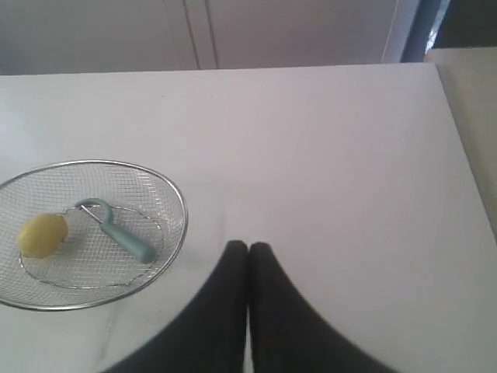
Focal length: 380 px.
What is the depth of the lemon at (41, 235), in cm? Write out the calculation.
True size: about 5.4 cm
Edges: (31, 219), (53, 252)
Size in the image = sqrt((53 - 31)^2 + (252 - 219)^2) = 40 px
Distance = focal length * true size / size in the image = 380 * 5.4 / 40 = 51.3 cm
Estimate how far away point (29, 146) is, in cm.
71.7
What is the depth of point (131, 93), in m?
0.763
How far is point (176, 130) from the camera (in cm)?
68.9
